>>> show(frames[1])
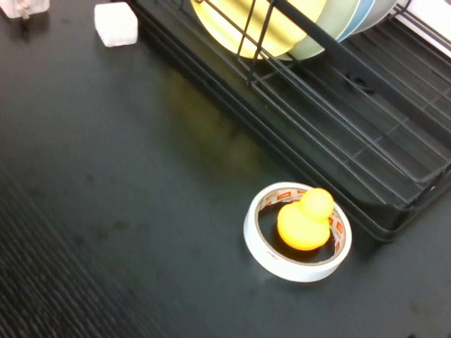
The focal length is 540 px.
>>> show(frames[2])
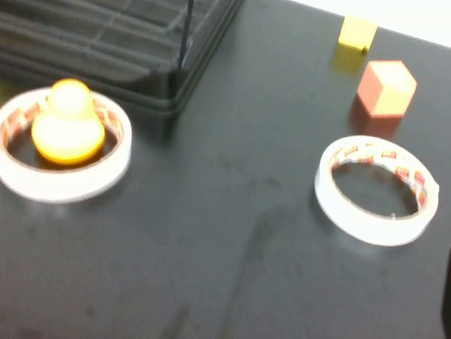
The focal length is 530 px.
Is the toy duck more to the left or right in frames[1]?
Right
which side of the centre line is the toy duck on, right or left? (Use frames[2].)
Left
